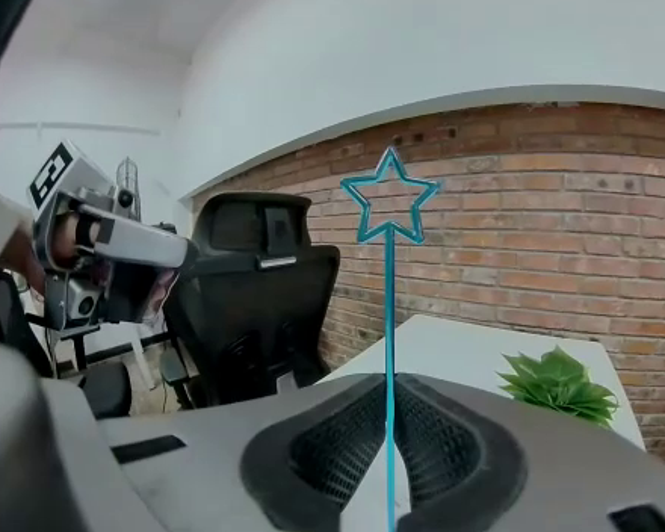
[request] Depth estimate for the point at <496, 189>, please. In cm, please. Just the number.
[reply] 53.9
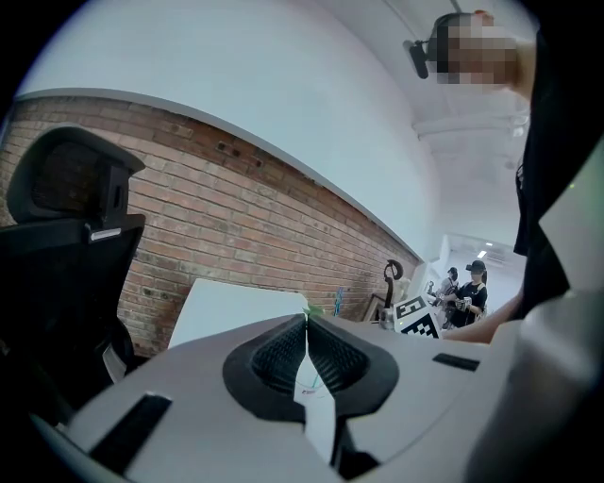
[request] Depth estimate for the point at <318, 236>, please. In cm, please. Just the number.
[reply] 92.7
